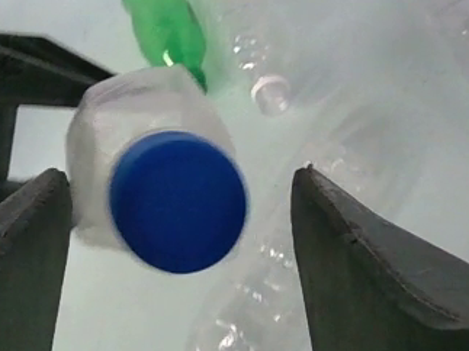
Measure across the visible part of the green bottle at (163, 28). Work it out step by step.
Real size ≈ 5.8 cm
Opposite edges: (136, 41), (195, 15)
Size in pixels = √((195 - 136)² + (41 - 15)²) = 64 px
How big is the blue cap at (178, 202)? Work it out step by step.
Real size ≈ 3.2 cm
Opposite edges: (126, 150), (228, 252)
Size in pixels = √((228 - 126)² + (252 - 150)²) = 144 px
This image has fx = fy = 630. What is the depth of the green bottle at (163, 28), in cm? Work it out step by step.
Distance = focal length · real size / size in pixels = 630 · 5.8 / 64 = 57.1 cm
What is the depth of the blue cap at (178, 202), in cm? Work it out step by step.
Distance = focal length · real size / size in pixels = 630 · 3.2 / 144 = 14.0 cm
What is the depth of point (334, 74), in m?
0.53
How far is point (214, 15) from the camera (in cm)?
55.8
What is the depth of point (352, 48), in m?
0.54
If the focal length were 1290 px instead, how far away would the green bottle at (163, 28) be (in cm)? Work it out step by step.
Distance = focal length · real size / size in pixels = 1290 · 5.8 / 64 = 116.9 cm
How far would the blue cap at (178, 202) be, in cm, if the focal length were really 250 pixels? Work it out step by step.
Distance = focal length · real size / size in pixels = 250 · 3.2 / 144 = 5.6 cm
